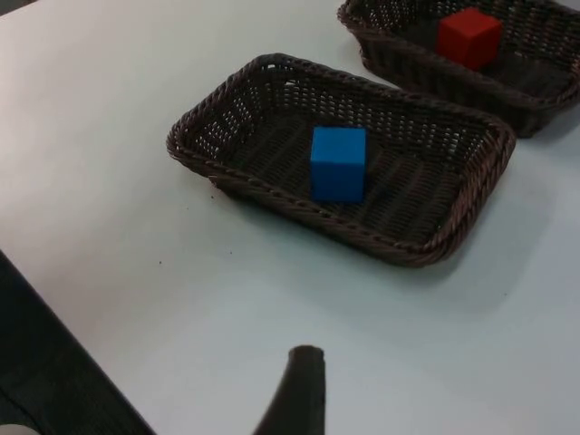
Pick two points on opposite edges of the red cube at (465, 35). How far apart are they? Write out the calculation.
Actual size: about 7.2 cm
Endpoints: (439, 23), (497, 50)
Size in the image = sqrt((497 - 439)^2 + (50 - 23)^2) = 64 px
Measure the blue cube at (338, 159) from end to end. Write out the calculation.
Actual size: about 6.9 cm
Endpoints: (338, 128), (338, 201)
Size in the image = 201 - 128 = 73 px
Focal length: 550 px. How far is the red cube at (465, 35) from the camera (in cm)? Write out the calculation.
Distance = focal length * actual size / size in the image = 550 * 7.2 / 64 = 61.9 cm
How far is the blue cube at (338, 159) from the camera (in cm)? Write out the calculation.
Distance = focal length * actual size / size in the image = 550 * 6.9 / 73 = 52.0 cm
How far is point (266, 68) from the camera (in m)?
0.607
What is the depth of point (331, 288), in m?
0.476
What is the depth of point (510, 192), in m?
0.542
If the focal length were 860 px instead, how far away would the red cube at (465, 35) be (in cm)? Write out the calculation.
Distance = focal length * actual size / size in the image = 860 * 7.2 / 64 = 96.8 cm
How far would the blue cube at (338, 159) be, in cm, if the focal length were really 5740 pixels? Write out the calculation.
Distance = focal length * actual size / size in the image = 5740 * 6.9 / 73 = 542.5 cm
